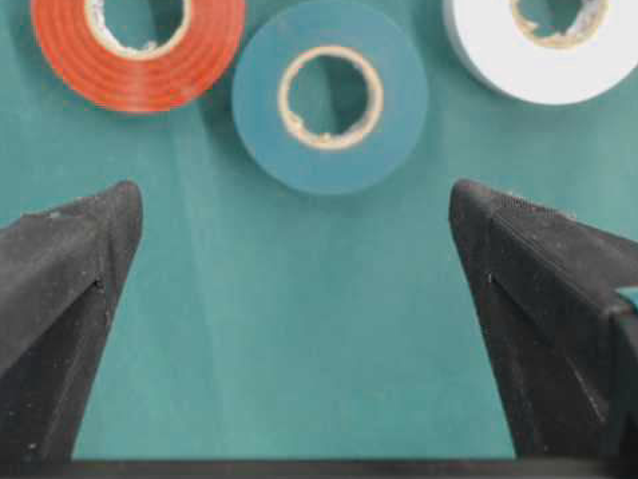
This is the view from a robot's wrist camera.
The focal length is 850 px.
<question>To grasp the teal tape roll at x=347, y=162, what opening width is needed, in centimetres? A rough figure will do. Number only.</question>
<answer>7</answer>
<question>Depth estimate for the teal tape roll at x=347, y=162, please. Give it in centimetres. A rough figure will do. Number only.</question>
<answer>31</answer>
